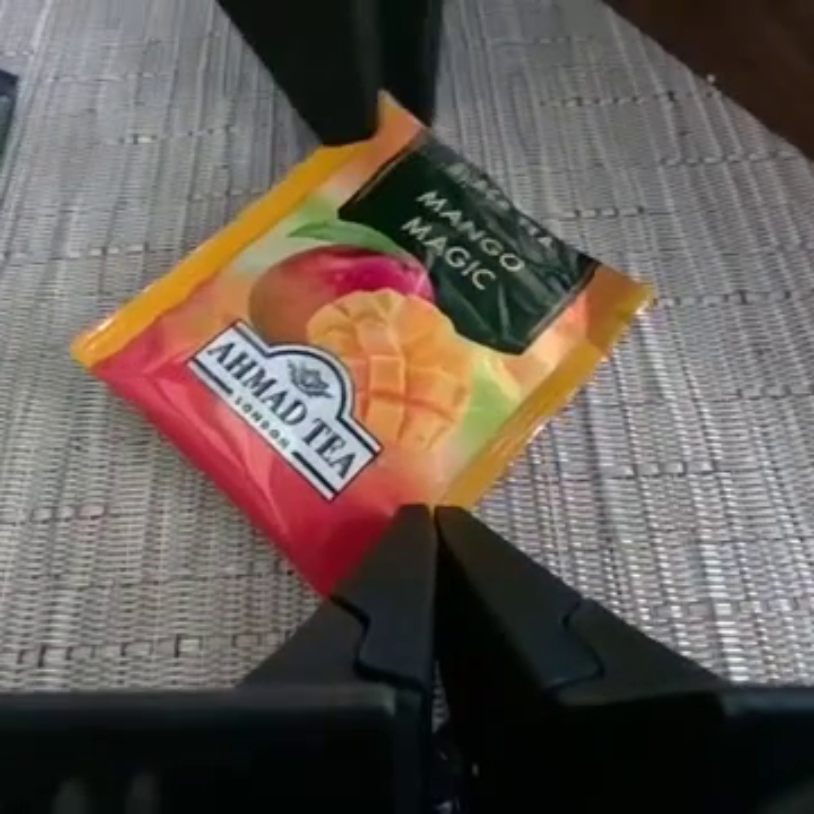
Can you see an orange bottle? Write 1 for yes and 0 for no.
0
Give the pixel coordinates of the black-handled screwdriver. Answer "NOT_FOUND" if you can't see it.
NOT_FOUND
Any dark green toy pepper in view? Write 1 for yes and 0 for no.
0
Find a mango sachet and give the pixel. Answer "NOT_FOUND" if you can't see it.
(365, 360)
